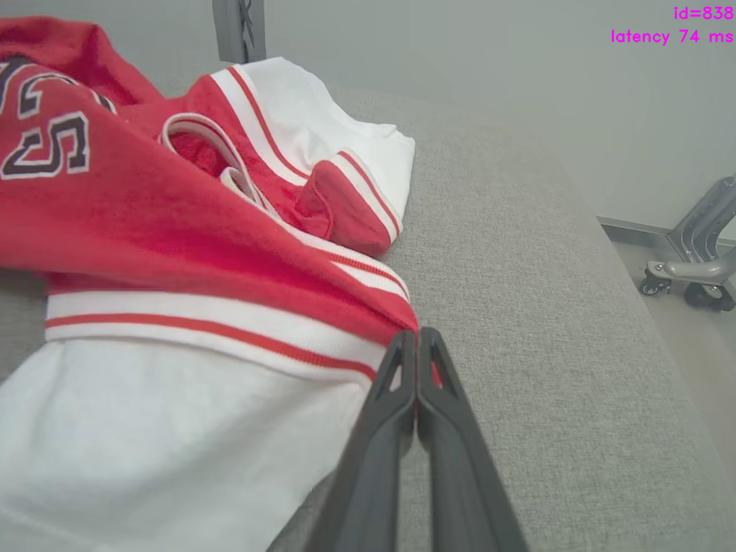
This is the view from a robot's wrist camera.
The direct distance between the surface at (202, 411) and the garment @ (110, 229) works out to 3.1 in.
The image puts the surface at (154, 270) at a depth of 5.4 in.
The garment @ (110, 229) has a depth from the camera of 5.9 in.
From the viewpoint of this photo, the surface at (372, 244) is 8.0 in away.
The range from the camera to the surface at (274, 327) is 5.2 in.
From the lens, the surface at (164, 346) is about 5.2 in away.
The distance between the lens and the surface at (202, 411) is 4.7 in.
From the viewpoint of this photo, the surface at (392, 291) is 5.8 in away.
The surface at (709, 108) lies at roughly 25.3 in from the camera.
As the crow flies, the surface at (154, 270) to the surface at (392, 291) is 3.3 in.
